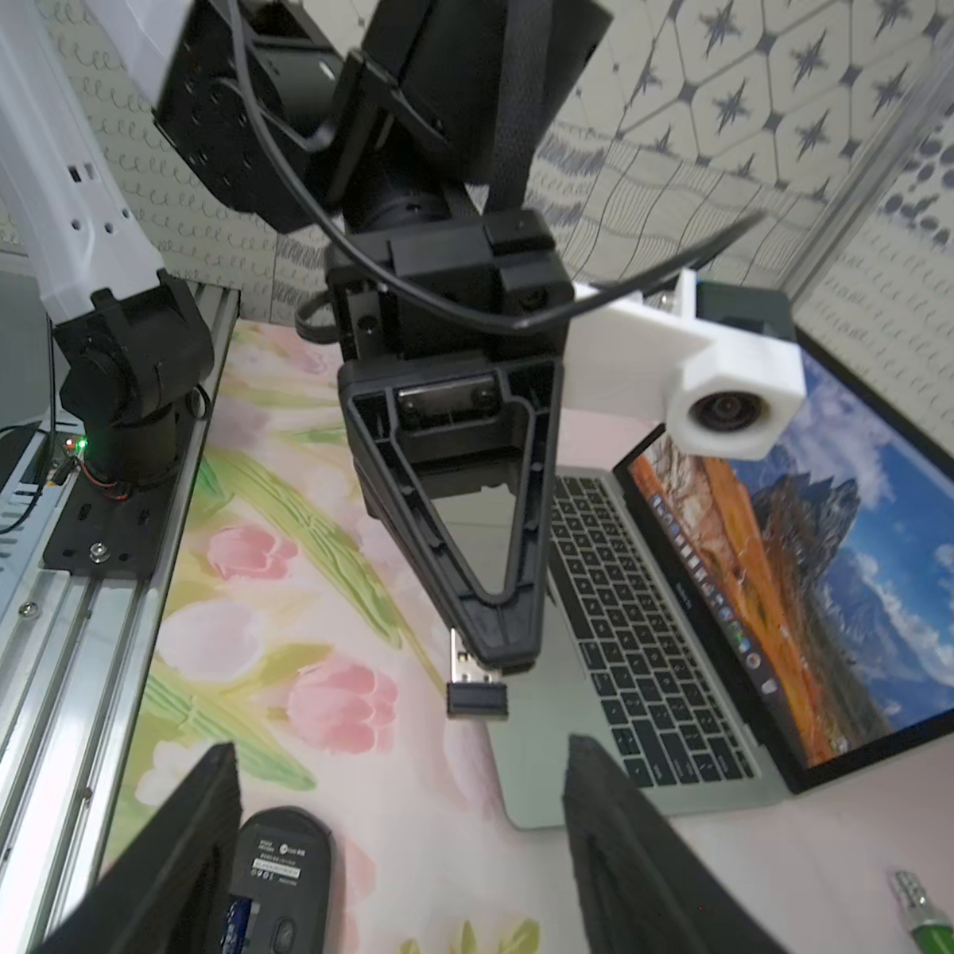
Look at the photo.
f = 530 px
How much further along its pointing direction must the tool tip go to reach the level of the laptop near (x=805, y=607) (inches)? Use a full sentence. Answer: The laptop near (x=805, y=607) lies ahead of the gripper tips, along the gripper axis, by 9.8 in.
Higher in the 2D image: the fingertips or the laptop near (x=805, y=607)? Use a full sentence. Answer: In the 2D image, the laptop near (x=805, y=607) appears higher than the fingertips.
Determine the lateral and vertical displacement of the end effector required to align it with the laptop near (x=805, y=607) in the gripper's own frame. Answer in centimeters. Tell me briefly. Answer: Move 29.9 cm to the right and 17.6 cm down.
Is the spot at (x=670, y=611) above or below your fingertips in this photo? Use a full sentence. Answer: The spot at (x=670, y=611) appears above the fingertips in the photo.
